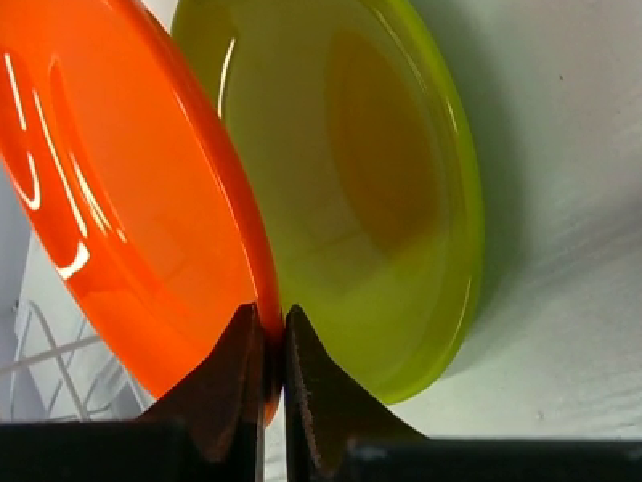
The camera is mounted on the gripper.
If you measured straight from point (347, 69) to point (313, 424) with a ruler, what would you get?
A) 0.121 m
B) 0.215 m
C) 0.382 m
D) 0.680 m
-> A) 0.121 m
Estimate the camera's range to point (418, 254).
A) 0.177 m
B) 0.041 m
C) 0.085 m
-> A) 0.177 m
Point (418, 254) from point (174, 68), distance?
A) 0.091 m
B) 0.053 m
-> A) 0.091 m
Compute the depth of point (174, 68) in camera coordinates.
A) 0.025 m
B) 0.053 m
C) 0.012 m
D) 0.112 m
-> D) 0.112 m
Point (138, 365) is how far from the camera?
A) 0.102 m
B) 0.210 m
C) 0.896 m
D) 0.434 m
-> B) 0.210 m
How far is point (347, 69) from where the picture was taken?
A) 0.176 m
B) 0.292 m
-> A) 0.176 m
